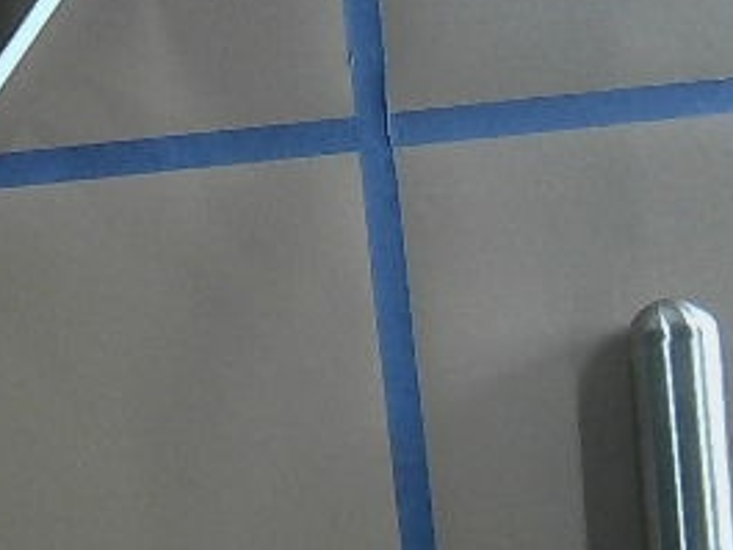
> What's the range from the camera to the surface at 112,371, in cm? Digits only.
35.3
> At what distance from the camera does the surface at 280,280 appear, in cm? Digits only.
36.1
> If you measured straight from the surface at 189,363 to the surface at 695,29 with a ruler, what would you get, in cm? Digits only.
17.1
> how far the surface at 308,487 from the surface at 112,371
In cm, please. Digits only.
6.4
